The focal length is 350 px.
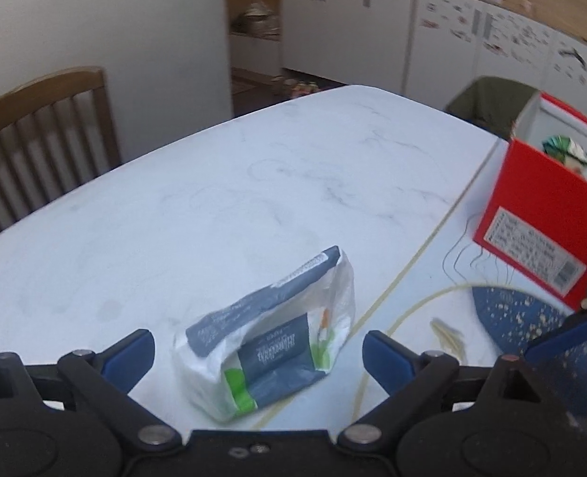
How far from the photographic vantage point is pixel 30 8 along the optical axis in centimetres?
54.8

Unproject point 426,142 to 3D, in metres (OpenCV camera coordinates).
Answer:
(0.178, -0.127, 0.432)

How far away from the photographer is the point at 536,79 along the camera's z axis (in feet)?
4.537

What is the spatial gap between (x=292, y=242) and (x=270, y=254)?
0.071 feet

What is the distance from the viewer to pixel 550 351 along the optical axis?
14.9 centimetres

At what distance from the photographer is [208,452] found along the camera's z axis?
5.2 centimetres

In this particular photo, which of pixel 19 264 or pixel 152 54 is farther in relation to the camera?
pixel 152 54

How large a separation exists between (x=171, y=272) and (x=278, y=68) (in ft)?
8.669

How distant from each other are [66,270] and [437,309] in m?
0.292

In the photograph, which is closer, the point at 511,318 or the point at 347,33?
the point at 511,318

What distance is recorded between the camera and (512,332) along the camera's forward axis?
0.223 meters

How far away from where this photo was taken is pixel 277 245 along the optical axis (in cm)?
27.7

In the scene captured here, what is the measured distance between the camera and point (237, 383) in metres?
0.166

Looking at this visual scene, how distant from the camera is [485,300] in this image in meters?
0.245

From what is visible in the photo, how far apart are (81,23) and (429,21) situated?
175.1 centimetres

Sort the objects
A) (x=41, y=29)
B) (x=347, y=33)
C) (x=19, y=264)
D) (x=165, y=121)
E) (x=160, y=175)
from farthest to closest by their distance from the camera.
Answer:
1. (x=347, y=33)
2. (x=165, y=121)
3. (x=41, y=29)
4. (x=160, y=175)
5. (x=19, y=264)

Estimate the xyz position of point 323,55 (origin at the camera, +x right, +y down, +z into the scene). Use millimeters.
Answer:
(230, -1268, 2194)

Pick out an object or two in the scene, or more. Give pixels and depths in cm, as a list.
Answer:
- tabletop [175, 195]: 31.9 cm
- red box [551, 223]: 22.8 cm
- tissue pack [269, 345]: 17.2 cm
